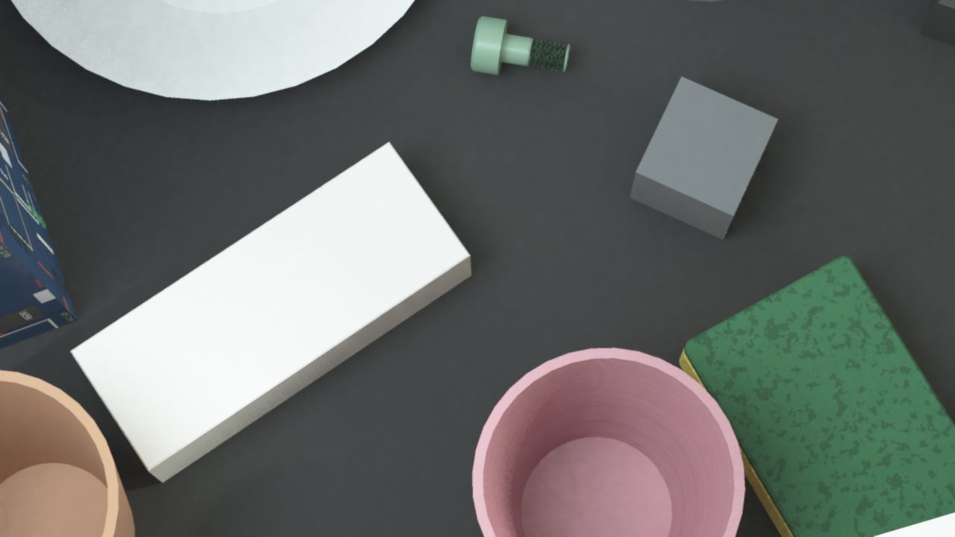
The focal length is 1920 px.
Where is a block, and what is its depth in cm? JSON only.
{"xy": [702, 157], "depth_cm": 62.6}
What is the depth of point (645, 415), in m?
0.598
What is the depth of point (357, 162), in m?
0.657
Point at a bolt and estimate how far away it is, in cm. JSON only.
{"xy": [511, 48], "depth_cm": 65.2}
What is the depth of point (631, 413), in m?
0.602
